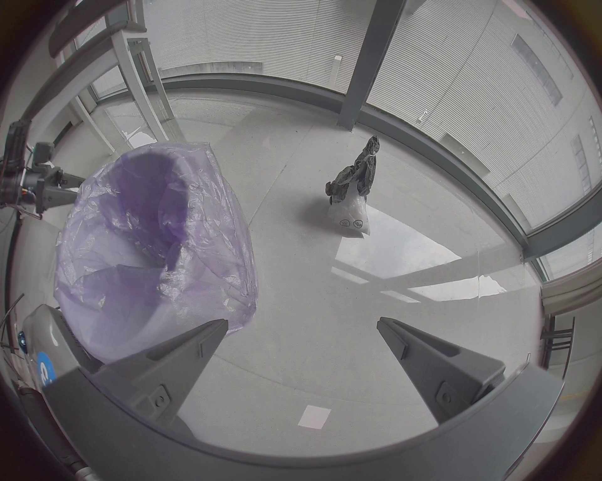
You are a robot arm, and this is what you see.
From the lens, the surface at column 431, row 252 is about 395 mm away.
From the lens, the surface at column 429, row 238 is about 407 mm away.
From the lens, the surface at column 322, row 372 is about 291 mm away.
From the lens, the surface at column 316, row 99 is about 531 mm away.
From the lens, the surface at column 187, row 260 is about 113 mm away.
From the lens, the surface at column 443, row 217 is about 438 mm away.
